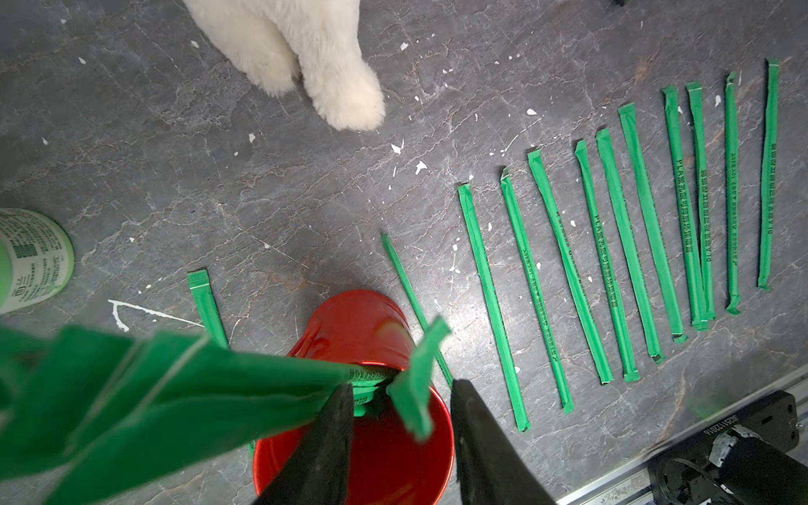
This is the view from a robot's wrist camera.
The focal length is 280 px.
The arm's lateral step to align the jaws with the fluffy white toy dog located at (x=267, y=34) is 8 cm to the left.
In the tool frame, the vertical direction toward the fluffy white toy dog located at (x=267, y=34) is up.
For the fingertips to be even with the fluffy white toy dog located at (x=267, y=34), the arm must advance 15 cm.
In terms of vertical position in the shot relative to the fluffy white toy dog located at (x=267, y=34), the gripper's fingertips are further down.
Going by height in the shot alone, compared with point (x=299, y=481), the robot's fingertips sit higher.
